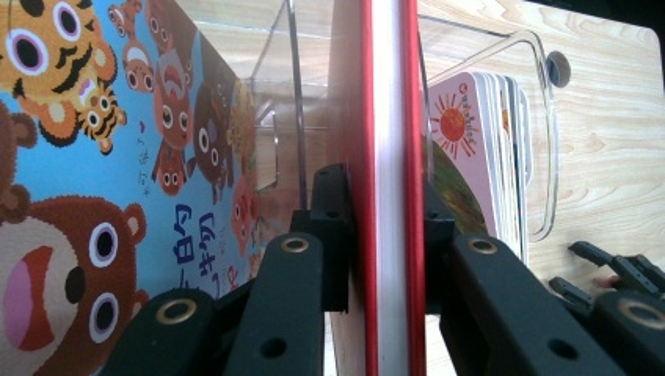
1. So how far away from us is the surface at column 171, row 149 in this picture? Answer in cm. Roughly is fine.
13cm
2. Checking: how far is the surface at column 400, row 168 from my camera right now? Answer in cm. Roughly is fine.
8cm
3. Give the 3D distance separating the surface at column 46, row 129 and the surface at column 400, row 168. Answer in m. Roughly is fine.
0.08m
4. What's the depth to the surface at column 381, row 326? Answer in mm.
72mm
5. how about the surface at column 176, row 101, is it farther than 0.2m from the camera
no
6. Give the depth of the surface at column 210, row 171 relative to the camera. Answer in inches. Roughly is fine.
7in
